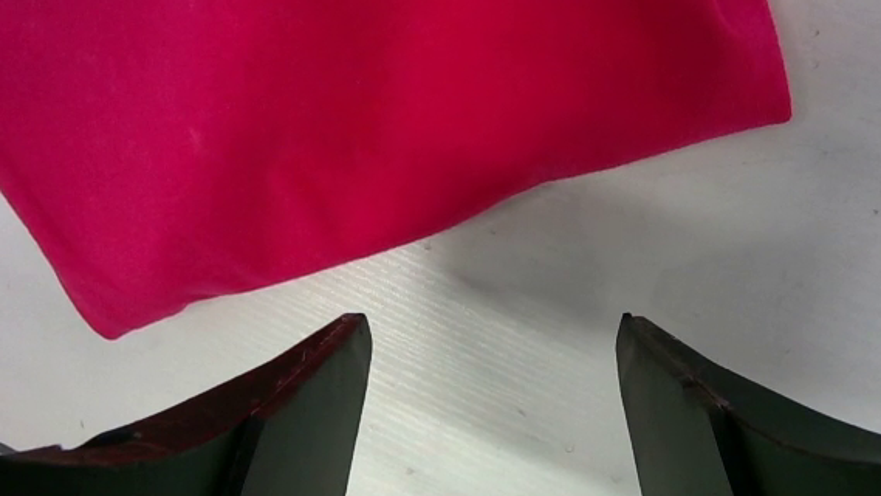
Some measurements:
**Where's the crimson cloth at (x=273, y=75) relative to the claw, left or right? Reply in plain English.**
In the photo, the crimson cloth at (x=273, y=75) is found to the left of the gripper.

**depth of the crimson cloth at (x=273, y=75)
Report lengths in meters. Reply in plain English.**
The crimson cloth at (x=273, y=75) lies at roughly 0.138 metres from the camera.

